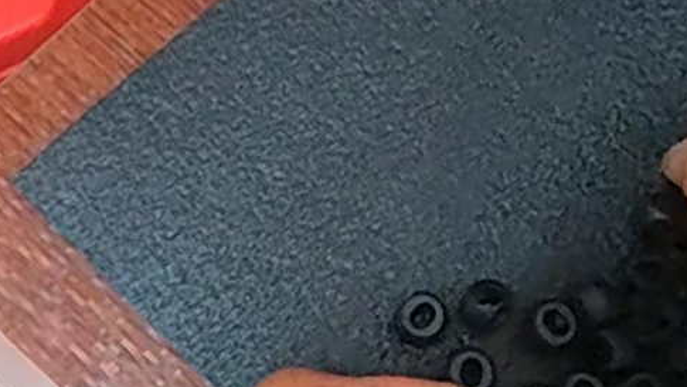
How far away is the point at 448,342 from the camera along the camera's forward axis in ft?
0.92

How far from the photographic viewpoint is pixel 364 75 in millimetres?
313

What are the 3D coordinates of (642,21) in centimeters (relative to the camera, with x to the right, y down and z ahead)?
(11.6, -6.7, 32.3)

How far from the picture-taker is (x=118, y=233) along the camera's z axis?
0.29 metres

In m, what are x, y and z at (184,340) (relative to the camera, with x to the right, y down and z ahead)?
(-0.053, 0.049, 0.283)

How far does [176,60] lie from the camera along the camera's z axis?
0.31 metres

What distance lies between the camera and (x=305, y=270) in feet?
0.95

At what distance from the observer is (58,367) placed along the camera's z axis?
11.36 inches

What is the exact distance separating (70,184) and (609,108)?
7.84 inches

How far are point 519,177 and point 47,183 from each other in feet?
0.55

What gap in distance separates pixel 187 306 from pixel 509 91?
0.14 metres

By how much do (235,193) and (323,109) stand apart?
0.04 metres

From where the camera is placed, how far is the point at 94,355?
0.29 metres

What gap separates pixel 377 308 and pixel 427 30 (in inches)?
4.28

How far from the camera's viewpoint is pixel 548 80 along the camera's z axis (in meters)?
0.32

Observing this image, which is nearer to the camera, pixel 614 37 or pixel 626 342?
pixel 626 342

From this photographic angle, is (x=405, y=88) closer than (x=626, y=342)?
No

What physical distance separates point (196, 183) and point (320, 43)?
2.83 inches

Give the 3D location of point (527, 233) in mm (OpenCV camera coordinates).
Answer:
(65, 14, 297)

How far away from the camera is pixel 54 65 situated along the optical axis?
1.059ft
